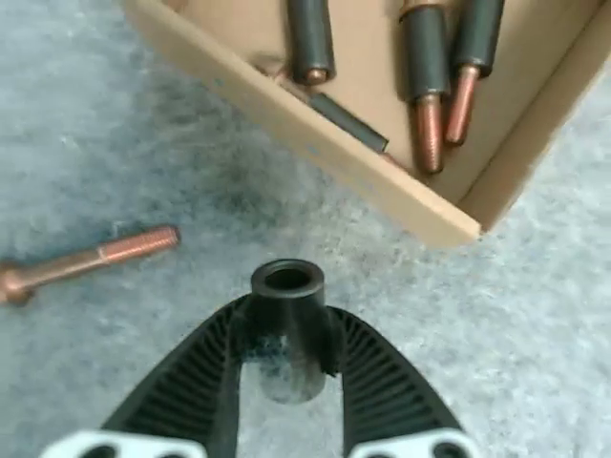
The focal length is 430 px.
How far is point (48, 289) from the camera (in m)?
0.180
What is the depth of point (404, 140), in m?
0.184
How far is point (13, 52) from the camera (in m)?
0.192
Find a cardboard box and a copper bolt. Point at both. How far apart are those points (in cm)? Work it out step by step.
Cardboard box: pixel (555, 45), depth ≈ 18.7 cm
Copper bolt: pixel (461, 109), depth ≈ 17.5 cm
Offset in the image plane ≈ 5.5 cm
Depth offset = 18.7 - 17.5 = 1.2 cm
Distance = √(offset in the image plane² + depth offset²) = √(5.5² + 1.2²) = 5.6 cm
